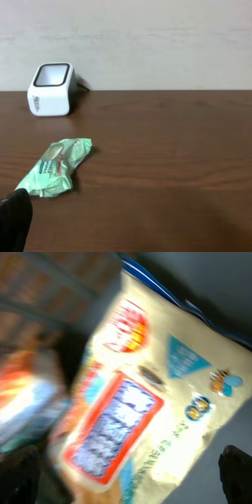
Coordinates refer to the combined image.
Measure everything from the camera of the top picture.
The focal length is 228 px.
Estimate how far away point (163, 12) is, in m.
0.526
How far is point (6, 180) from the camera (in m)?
0.344
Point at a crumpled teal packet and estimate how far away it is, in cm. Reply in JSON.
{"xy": [55, 168], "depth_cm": 30.4}
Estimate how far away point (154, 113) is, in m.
0.511
